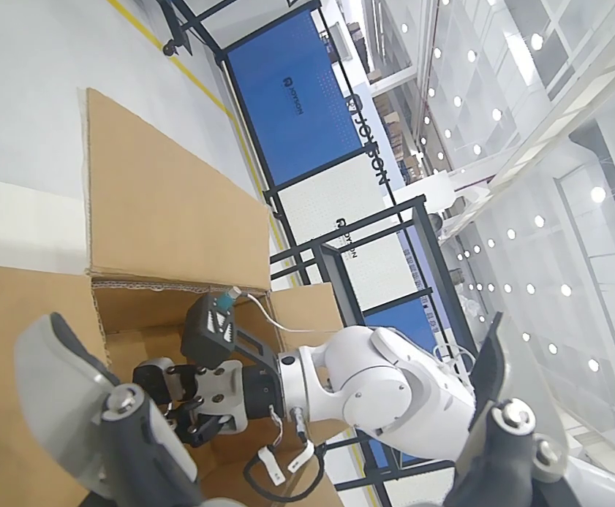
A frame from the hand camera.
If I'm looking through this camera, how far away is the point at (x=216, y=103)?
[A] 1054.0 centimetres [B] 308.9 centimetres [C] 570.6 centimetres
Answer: B
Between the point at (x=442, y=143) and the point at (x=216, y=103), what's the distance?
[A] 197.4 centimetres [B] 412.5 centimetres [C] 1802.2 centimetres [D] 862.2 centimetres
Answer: B
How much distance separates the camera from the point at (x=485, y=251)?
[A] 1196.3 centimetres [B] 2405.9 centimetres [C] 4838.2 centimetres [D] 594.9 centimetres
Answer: D
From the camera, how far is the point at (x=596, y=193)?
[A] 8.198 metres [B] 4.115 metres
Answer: B
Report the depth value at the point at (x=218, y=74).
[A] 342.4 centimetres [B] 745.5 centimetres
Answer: A
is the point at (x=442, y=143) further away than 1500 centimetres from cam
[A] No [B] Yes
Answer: A
